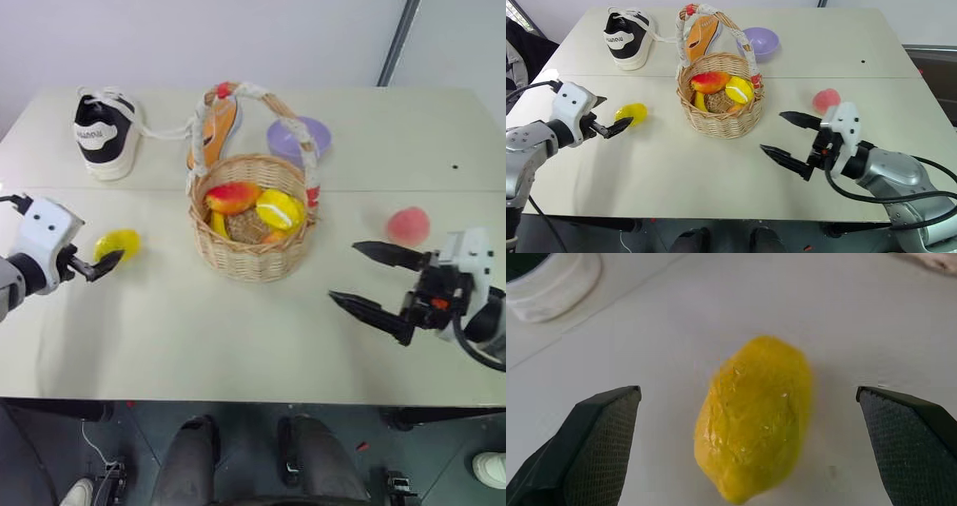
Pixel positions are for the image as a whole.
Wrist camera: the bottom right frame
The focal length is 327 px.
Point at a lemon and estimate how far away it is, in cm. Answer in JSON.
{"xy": [754, 417], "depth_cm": 12.8}
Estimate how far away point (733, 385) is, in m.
0.13
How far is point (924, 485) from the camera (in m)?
0.07
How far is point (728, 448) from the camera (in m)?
0.13
